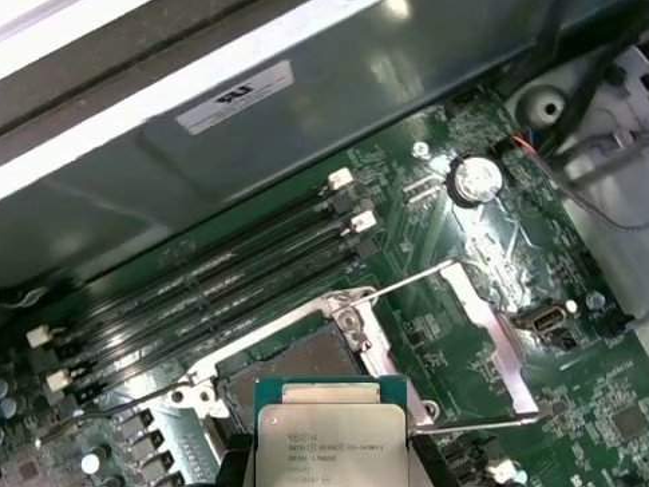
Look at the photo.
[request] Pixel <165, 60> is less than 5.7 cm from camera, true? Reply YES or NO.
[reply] NO
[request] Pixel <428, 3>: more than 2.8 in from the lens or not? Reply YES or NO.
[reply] YES
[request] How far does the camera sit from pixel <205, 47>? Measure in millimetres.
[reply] approximately 89 mm
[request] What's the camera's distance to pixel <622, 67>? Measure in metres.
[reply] approximately 0.255 m
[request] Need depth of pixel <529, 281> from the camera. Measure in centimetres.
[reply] approximately 23.8 cm
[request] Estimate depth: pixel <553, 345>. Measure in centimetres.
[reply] approximately 23.6 cm
